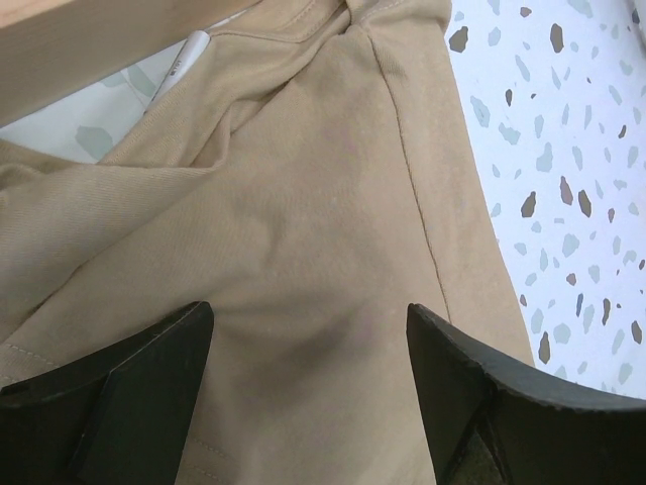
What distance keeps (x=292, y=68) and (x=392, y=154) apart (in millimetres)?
58

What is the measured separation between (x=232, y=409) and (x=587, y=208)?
0.266m

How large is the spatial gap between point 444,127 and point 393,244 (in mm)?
71

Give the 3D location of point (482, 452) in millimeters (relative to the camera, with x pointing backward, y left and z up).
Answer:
(-77, -30, -41)

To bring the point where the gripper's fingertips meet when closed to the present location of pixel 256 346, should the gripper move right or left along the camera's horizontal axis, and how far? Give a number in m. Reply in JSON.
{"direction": "left", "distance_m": 0.021}

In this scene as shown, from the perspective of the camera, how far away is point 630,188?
30.0cm

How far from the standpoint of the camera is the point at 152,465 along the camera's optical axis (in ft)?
0.319

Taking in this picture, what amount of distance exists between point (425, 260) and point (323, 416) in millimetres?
89

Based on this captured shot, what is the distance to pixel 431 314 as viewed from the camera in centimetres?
12.9

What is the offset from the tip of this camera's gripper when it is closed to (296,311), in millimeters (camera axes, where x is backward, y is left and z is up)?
(-17, 6, -3)

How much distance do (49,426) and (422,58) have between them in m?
0.202

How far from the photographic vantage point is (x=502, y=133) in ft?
0.765

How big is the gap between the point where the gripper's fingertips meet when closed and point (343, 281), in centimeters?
3.0

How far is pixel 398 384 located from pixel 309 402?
0.150ft

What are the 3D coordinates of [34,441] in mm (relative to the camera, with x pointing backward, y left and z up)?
(-58, 44, -29)

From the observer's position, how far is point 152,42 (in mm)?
135

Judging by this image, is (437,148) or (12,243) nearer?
(12,243)

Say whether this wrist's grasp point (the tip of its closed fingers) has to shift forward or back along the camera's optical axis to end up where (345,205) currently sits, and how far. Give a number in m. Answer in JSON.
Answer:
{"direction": "forward", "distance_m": 0.024}

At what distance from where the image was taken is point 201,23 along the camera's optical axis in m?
0.147

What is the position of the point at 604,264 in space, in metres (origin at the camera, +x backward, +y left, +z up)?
(-0.284, -0.200, -0.013)

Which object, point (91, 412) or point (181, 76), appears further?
point (181, 76)

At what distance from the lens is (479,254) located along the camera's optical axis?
0.221m

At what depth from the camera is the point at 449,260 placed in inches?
8.20

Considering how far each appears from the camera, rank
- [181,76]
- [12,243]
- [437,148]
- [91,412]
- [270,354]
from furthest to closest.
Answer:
[437,148]
[270,354]
[181,76]
[12,243]
[91,412]

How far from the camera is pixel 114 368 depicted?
0.275ft

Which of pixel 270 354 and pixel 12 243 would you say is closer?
pixel 12 243

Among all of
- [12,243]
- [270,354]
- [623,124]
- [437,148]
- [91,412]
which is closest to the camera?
[91,412]
